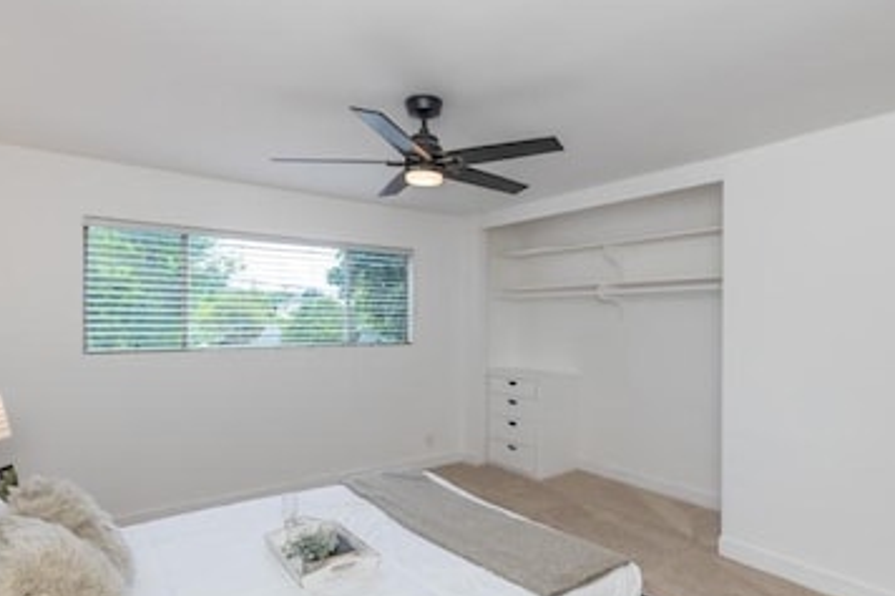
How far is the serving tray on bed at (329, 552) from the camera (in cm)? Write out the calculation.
Endpoints: (271, 552), (375, 552)
Actual size ≈ 34.6 cm
Size in the image = 375 − 271 = 104 px
Focal length ≈ 580 px
Depth = focal length × actual size ÷ size in the image = 580 × 34.6 ÷ 104 = 193.0 cm
